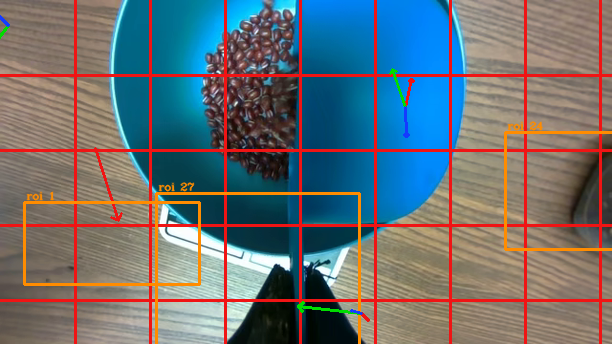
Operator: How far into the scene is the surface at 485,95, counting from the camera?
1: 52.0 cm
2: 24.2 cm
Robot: 2: 24.2 cm
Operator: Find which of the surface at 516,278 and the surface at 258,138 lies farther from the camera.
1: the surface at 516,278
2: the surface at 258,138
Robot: 1: the surface at 516,278
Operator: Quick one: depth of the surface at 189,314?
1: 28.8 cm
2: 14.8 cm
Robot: 1: 28.8 cm
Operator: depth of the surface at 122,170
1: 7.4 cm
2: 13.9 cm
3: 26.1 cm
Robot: 3: 26.1 cm
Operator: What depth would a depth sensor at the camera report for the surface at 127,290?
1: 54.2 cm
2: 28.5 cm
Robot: 2: 28.5 cm
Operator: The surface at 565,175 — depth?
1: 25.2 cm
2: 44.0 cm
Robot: 1: 25.2 cm
